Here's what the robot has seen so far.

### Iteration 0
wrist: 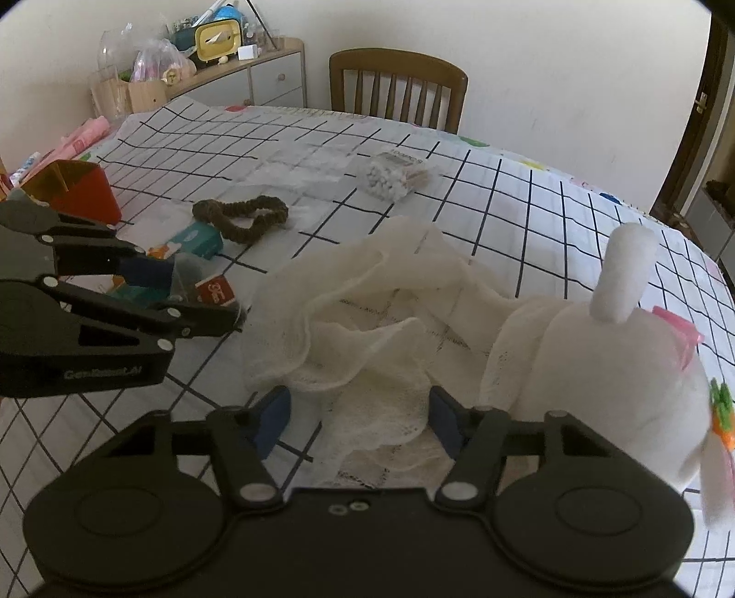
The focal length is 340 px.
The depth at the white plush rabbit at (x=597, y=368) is 10.1 cm.
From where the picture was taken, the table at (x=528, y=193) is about 30.1 cm away.
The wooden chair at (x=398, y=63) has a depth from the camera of 77.6 cm.
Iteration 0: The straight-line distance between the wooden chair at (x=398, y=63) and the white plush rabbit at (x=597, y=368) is 99.3 cm.
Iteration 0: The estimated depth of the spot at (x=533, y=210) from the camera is 28.1 cm.

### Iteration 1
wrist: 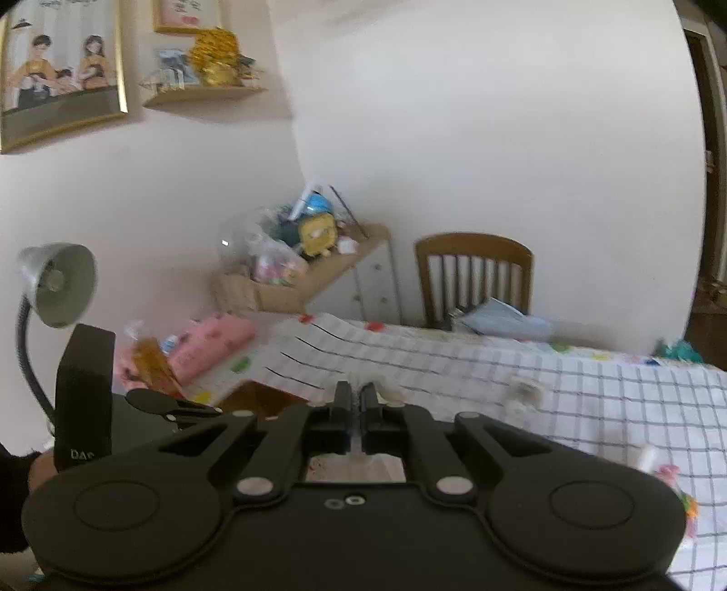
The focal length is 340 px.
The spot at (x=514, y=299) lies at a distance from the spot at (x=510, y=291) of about 3.1 cm.
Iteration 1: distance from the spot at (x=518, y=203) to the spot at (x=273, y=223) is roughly 84.7 cm
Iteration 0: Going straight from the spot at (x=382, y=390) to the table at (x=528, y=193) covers 26.9 cm.
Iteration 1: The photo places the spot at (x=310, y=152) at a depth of 128.6 cm.
